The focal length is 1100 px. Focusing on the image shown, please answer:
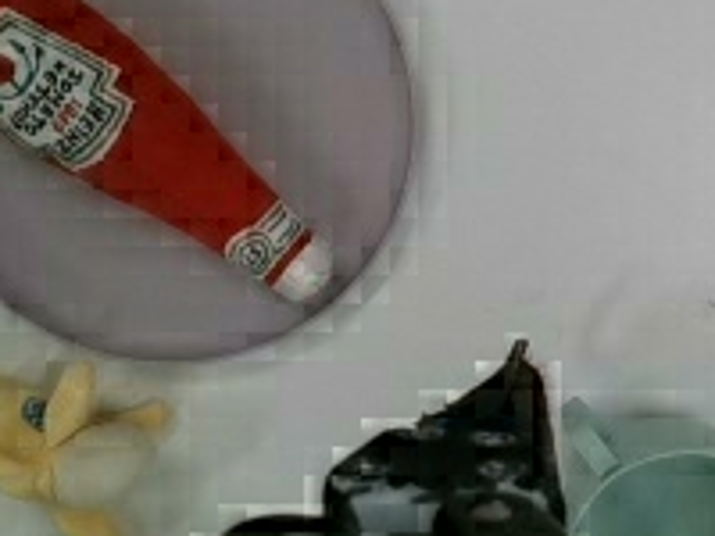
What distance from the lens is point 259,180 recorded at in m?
0.542

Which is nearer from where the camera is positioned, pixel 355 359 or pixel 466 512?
pixel 466 512

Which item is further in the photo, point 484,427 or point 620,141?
point 620,141

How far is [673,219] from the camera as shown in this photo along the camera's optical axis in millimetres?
569

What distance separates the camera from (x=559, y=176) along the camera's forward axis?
574 mm

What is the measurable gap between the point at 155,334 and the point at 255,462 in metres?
0.085

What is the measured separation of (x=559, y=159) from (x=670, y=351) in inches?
4.63

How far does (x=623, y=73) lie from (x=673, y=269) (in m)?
0.108

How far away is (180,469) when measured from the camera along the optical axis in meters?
0.600

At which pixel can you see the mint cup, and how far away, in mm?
(688, 516), 548 mm

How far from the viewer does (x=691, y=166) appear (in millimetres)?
567

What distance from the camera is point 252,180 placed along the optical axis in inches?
21.26

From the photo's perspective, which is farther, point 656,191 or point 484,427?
point 656,191

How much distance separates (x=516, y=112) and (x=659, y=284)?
0.118m

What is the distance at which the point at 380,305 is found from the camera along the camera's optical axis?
0.586 m

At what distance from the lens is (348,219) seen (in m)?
0.572

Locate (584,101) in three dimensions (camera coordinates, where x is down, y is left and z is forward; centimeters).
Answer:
(-8.8, -12.0, 57.2)

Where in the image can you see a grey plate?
[366, 73]

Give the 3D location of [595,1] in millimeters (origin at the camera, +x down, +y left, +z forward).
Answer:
(-141, -126, 570)
